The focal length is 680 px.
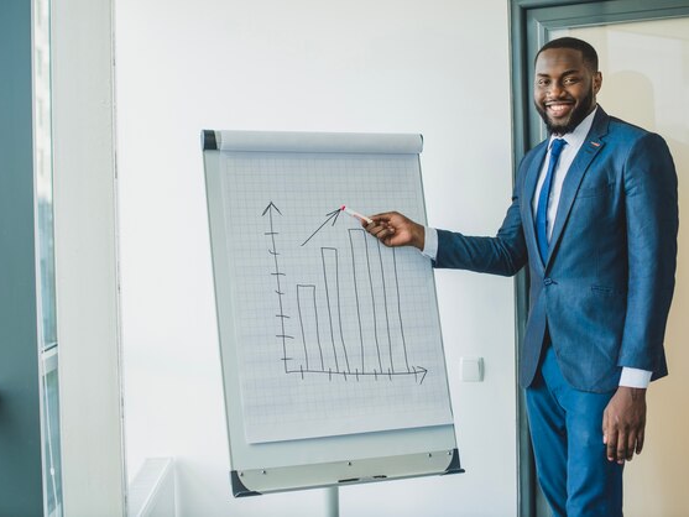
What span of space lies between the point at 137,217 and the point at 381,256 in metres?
0.97

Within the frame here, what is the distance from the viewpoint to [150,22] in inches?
89.4

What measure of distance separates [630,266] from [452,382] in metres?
0.83

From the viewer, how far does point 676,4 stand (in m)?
2.06

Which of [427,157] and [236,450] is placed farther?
[427,157]

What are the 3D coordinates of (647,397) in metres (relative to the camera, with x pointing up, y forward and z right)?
(-0.44, 2.14, 0.97)

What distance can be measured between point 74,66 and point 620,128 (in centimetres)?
138

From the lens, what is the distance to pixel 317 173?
1.77 metres

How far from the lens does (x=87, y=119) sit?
68.7 inches

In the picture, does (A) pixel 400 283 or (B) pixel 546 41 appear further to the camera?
(B) pixel 546 41

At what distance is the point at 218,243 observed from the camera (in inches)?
65.4

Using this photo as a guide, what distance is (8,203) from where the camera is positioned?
5.18 ft

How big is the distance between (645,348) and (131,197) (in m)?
1.65

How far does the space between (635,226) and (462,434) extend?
100cm

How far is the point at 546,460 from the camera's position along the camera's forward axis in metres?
1.87

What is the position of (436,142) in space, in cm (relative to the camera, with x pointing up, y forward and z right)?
(39, 225, 31)

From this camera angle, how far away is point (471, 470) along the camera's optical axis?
2.30 metres

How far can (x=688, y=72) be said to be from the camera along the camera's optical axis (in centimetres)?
209

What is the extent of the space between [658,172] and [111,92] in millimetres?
1382

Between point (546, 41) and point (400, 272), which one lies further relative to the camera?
point (546, 41)

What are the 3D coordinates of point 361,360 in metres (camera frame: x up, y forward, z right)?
(-0.26, 1.69, 0.04)
